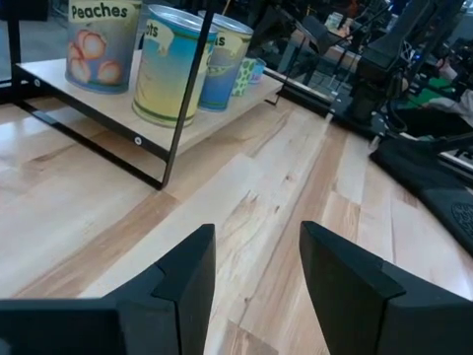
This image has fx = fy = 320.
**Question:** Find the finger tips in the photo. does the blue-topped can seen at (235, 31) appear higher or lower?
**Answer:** Higher

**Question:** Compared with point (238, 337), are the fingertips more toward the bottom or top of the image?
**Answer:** Top

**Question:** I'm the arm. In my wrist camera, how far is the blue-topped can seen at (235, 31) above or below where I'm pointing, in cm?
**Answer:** Up by 9.0 centimeters

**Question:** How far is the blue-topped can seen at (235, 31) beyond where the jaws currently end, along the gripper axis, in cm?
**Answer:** 28.1 centimeters

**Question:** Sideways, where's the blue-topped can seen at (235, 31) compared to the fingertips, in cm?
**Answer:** Left by 0.3 centimeters

